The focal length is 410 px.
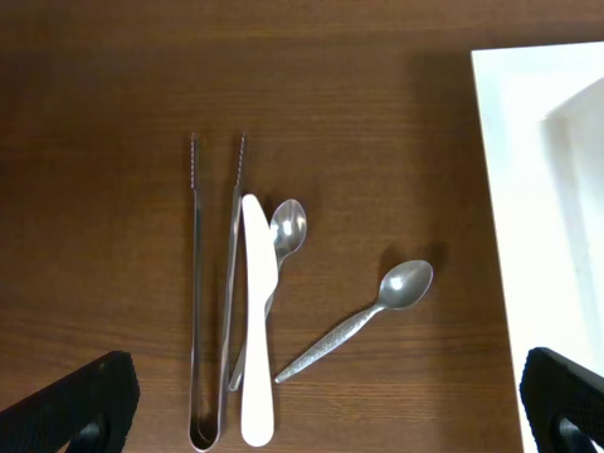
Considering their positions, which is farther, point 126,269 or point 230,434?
point 126,269

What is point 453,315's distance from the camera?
0.280 metres

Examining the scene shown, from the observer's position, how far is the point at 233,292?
30.6cm

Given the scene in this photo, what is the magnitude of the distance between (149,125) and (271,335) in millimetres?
202

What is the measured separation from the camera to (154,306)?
0.313m

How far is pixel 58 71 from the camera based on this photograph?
0.379 metres

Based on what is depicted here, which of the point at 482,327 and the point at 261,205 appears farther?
the point at 261,205

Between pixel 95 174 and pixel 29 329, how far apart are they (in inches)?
5.07

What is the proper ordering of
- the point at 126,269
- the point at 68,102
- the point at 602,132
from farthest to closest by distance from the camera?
the point at 68,102 > the point at 126,269 > the point at 602,132

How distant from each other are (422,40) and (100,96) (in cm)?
28.0

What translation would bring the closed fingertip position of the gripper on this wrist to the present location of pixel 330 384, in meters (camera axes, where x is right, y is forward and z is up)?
(0.014, 0.186, -0.075)

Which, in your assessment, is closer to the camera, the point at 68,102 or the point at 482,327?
the point at 482,327

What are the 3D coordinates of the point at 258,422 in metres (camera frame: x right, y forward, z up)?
(-0.029, 0.280, -0.134)

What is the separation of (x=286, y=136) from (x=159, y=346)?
18.6 cm

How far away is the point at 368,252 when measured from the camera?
0.982 feet

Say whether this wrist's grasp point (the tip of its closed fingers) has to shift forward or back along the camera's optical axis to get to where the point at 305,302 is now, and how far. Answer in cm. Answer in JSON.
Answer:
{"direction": "forward", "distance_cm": 20.2}

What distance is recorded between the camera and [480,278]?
11.14 inches

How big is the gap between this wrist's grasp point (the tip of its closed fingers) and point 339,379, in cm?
20.1

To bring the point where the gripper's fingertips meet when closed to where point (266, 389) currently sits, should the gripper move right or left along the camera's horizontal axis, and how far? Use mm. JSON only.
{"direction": "left", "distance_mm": 30}

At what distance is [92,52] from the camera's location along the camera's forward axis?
37.9cm

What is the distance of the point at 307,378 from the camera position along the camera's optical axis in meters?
0.284

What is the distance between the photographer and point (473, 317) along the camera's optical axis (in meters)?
0.277

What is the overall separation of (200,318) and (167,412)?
0.220ft

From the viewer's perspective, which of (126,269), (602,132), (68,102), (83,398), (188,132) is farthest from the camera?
(68,102)

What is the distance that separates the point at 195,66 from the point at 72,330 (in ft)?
0.771

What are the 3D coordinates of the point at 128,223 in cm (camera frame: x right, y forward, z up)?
(-13.6, 33.2, 0.2)

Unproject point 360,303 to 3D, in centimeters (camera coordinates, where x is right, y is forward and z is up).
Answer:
(4.2, 29.1, -5.6)
